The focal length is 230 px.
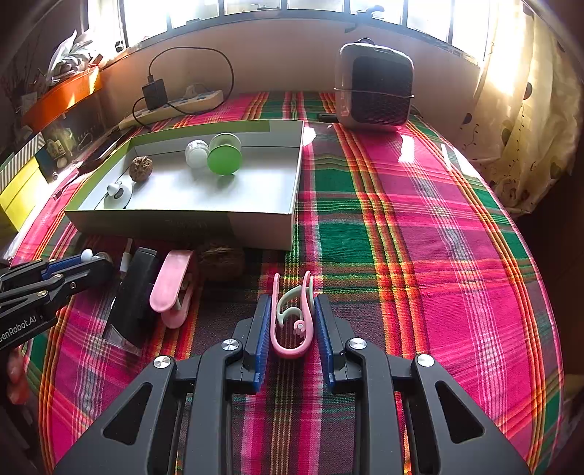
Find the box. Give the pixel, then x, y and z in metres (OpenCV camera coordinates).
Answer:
[234, 230], at (-0.035, -0.009, 0.139)

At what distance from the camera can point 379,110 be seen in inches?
9.80

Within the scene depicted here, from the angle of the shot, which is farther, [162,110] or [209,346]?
[162,110]

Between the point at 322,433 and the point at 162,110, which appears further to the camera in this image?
the point at 162,110

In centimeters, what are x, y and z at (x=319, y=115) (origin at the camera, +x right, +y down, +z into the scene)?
(4.6, -20.3, 31.0)

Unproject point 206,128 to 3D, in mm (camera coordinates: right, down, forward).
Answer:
(-98, -136, 222)

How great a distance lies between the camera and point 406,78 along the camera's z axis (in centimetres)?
21.2

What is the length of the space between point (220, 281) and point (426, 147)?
329 mm

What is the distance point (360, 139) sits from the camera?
0.265m

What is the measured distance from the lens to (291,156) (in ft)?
0.742

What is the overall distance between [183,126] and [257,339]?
1.251 ft

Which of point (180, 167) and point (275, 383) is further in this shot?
point (180, 167)

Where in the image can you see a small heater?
[374, 93]

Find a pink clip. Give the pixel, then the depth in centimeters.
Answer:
(172, 281), 11.3 centimeters

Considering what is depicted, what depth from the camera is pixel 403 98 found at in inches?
9.20

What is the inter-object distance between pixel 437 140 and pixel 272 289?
374 millimetres

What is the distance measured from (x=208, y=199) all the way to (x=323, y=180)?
0.350ft

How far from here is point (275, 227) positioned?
5.29 inches

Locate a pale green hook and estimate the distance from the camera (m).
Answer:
(289,295), 0.128 m

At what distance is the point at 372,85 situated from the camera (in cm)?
22.2

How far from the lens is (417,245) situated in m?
0.155
